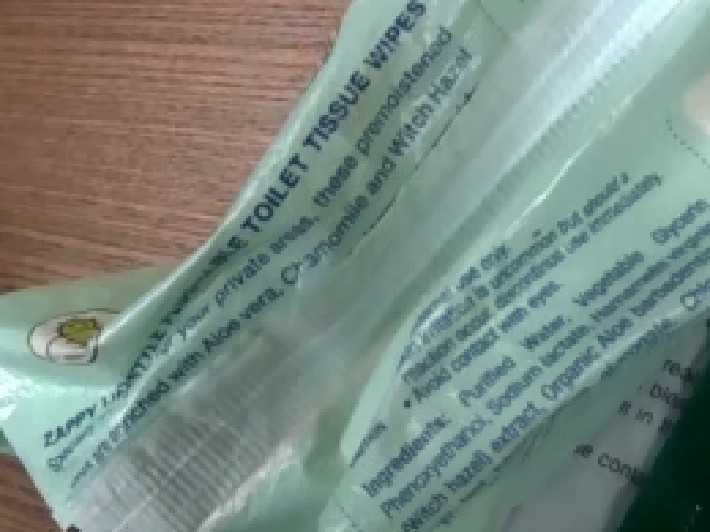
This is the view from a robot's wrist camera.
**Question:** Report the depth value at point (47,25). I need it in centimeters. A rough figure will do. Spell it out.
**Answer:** nineteen centimetres

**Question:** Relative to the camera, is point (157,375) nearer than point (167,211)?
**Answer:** yes

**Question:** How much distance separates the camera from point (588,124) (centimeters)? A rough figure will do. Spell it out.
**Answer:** eight centimetres

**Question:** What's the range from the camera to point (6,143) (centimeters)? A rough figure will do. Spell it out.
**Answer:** eighteen centimetres

